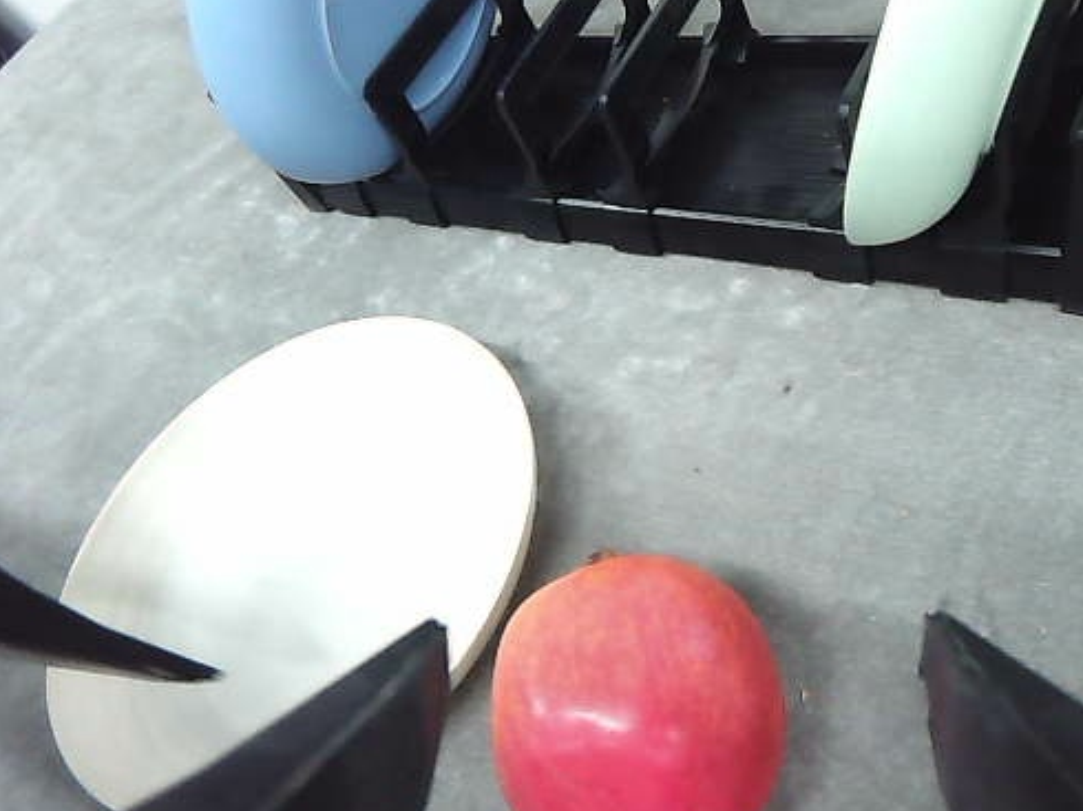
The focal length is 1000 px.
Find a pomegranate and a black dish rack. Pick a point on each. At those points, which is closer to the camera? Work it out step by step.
Pomegranate: at (637, 712), depth ≈ 22.9 cm
Black dish rack: at (730, 129), depth ≈ 42.8 cm
Comparison: 22.9 < 42.8
Answer: pomegranate
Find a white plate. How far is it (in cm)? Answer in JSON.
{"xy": [312, 504], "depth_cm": 40.3}
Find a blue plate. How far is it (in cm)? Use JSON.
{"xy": [334, 16], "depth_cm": 38.4}
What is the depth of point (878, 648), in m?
0.288
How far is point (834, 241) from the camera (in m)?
0.354
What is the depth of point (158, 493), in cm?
41.8
